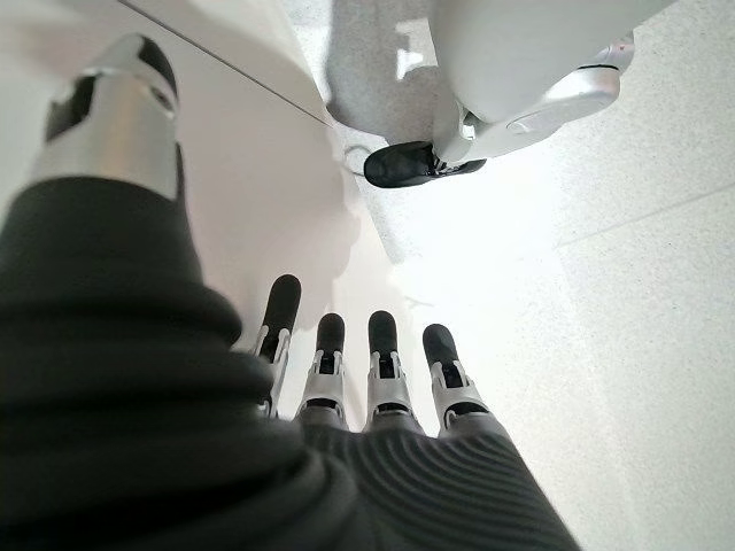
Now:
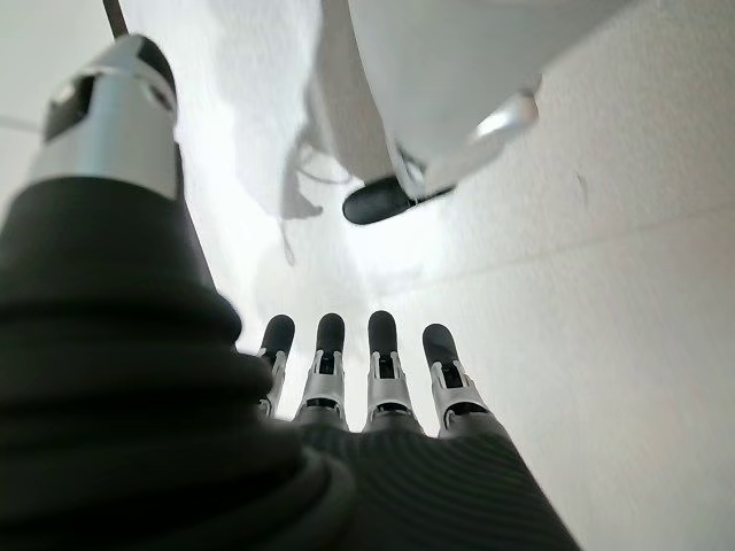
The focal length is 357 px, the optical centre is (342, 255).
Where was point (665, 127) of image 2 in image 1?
out of view
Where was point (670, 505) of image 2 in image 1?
out of view
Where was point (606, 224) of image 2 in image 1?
out of view
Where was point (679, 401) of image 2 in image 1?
out of view
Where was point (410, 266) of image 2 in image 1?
[599, 212]
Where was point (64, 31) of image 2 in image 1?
[280, 17]
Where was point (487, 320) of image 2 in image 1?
[701, 264]
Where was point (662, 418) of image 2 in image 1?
out of view
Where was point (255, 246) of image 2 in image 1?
[421, 211]
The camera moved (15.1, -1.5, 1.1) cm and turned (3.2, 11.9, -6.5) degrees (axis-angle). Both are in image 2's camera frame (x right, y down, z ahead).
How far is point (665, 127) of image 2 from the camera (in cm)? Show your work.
Same point in image 1: out of view, so can't triangulate
Depth ~ 59.6 cm
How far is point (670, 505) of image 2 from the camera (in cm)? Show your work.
Same point in image 1: out of view, so can't triangulate
Depth ~ 71.4 cm
